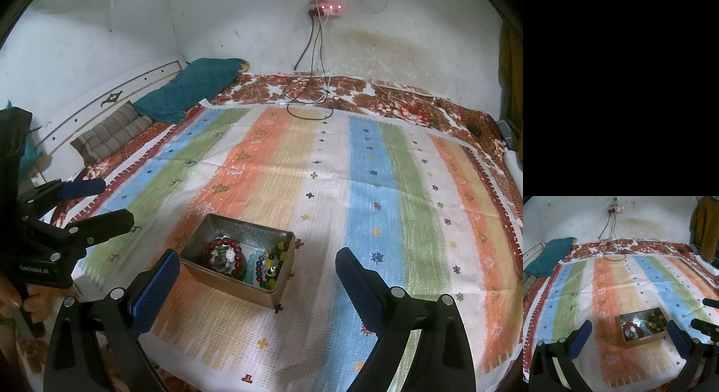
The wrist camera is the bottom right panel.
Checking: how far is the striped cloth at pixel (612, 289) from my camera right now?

44.2 centimetres.

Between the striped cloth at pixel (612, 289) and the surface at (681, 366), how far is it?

42.9 centimetres.

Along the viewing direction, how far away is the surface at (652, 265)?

63.4 centimetres.

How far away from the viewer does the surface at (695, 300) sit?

39.0 centimetres.

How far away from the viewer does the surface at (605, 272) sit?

54.6 centimetres.

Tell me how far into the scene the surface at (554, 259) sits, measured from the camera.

60.7 centimetres.

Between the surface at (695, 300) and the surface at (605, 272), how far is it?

55.6 centimetres.

